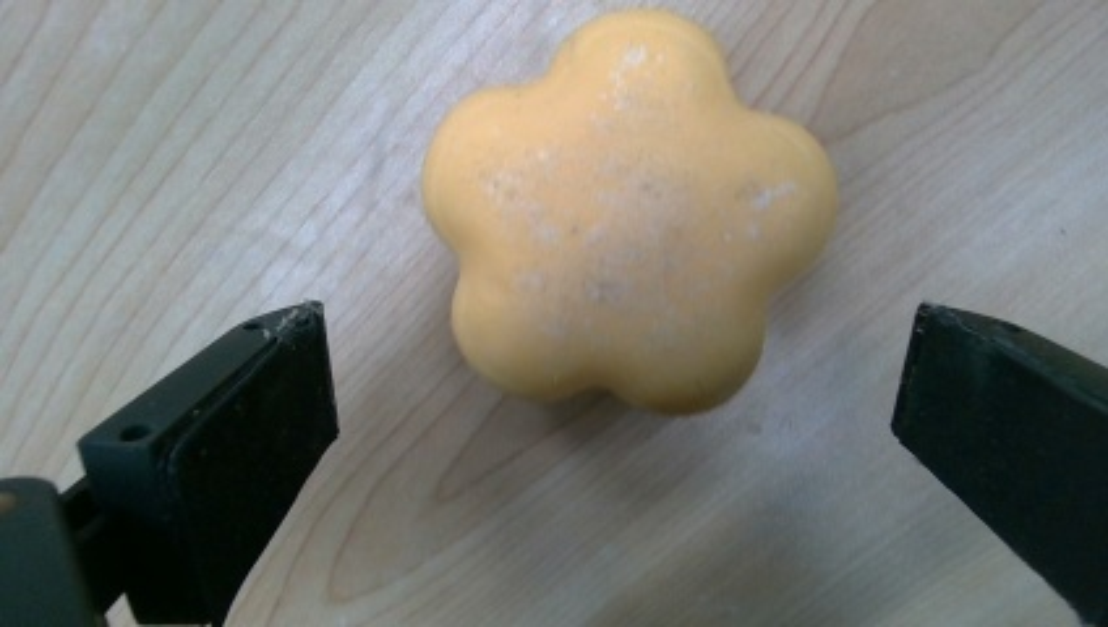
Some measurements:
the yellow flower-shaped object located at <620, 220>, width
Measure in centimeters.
5.9 centimeters.
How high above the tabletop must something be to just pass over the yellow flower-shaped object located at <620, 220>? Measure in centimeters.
3.4 centimeters.
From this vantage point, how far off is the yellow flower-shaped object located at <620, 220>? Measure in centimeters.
8.2 centimeters.
